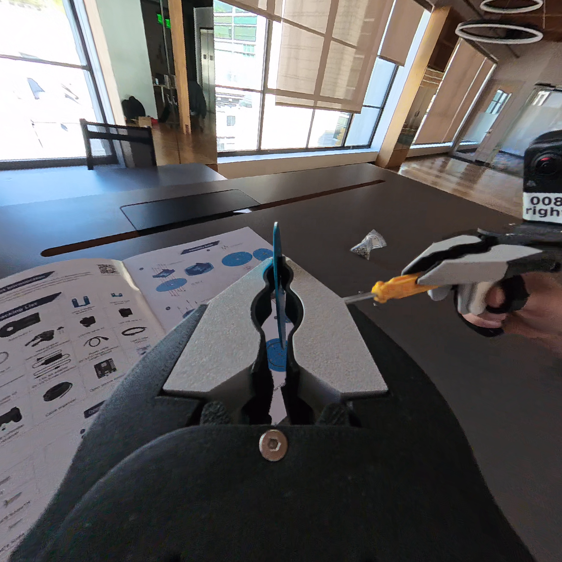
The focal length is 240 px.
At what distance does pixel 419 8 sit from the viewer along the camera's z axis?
433.0 centimetres

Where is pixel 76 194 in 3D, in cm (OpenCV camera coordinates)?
(-109.6, -46.6, 126.6)

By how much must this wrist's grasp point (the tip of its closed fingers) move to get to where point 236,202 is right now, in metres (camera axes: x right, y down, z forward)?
(-0.097, -0.158, 0.365)

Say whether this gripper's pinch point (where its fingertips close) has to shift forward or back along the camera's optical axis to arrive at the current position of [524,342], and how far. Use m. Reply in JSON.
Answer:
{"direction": "forward", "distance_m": 0.167}

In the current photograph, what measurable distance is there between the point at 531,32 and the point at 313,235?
3.858 meters

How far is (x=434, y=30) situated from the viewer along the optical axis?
4.463 meters

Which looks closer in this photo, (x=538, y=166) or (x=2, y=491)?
(x=2, y=491)

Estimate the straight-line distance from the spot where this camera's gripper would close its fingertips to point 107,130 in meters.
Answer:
2.177

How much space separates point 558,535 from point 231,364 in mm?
290

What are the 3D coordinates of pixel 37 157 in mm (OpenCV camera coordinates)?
(-2528, -1281, 2449)

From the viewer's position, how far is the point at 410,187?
810 millimetres

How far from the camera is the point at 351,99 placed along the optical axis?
4.536 meters

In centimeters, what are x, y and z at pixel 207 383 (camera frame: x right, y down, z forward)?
(-2.1, 2.9, 6.7)

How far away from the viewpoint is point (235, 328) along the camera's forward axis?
0.084 m

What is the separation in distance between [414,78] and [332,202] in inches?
257.60

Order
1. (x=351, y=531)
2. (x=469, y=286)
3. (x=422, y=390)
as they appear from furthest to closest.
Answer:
1. (x=469, y=286)
2. (x=422, y=390)
3. (x=351, y=531)

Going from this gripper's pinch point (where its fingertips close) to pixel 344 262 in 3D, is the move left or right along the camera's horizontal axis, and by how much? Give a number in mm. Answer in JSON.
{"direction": "right", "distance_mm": 110}

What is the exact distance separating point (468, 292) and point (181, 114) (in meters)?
3.088

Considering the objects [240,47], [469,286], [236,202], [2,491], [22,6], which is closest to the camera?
[2,491]

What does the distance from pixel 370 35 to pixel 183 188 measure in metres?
5.539

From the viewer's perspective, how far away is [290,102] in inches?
147.75

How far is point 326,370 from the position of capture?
0.070m

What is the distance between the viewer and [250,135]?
151.74 inches

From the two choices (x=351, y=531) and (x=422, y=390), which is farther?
(x=422, y=390)

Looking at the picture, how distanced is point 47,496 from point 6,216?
42.2 centimetres

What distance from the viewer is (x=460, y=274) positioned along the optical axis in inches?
7.46

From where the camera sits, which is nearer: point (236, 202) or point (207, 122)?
point (236, 202)
